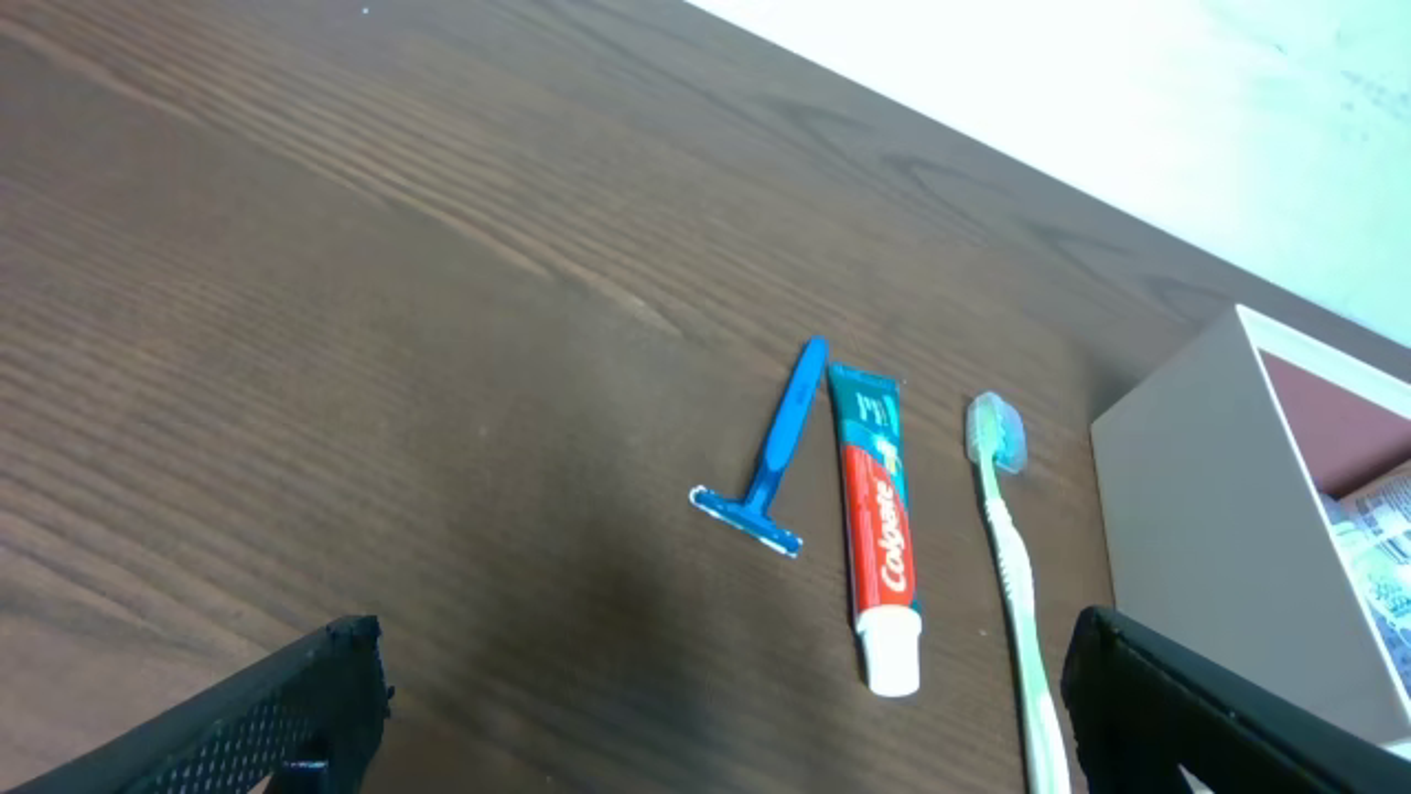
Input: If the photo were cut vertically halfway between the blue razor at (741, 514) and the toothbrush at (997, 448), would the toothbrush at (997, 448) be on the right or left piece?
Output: right
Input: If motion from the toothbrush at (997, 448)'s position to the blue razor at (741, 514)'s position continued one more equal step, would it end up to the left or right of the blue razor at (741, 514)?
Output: left
